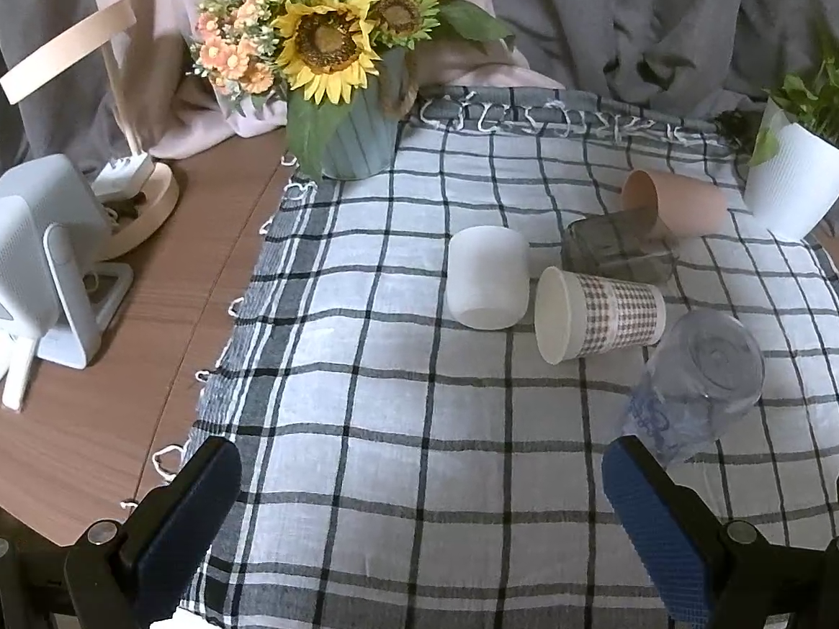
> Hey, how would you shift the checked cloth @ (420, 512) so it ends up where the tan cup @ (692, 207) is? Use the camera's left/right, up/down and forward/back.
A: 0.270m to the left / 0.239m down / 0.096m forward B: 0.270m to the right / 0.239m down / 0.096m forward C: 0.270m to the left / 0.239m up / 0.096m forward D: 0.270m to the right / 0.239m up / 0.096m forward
D
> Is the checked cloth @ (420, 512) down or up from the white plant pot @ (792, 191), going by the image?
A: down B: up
A
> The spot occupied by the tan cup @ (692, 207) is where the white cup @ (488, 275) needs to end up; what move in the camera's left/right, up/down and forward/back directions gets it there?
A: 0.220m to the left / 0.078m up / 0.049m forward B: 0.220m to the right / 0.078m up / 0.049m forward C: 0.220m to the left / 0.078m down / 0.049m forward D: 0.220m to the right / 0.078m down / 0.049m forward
B
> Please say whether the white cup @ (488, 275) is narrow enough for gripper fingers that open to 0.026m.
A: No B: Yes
A
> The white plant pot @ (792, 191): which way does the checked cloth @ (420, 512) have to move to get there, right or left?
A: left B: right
B
